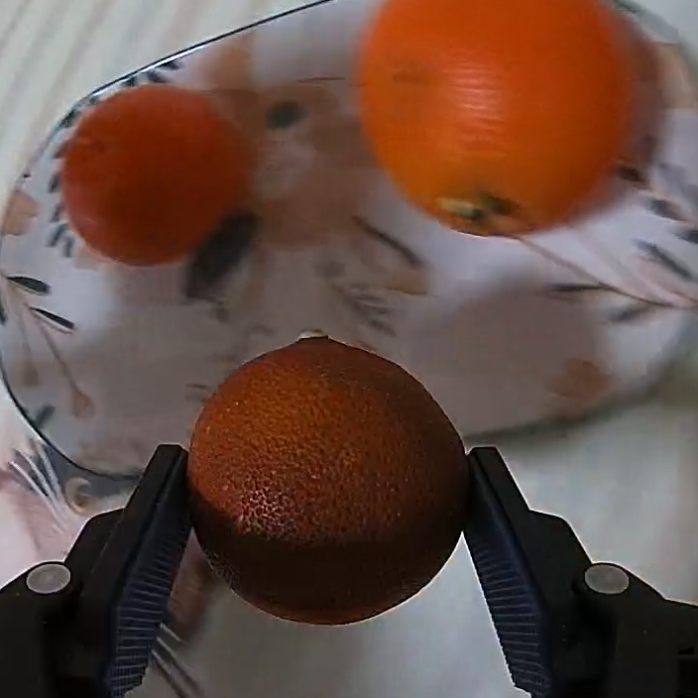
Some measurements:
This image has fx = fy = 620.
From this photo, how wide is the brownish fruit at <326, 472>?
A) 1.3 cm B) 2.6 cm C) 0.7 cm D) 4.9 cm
D)
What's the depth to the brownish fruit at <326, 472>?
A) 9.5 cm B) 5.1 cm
A)
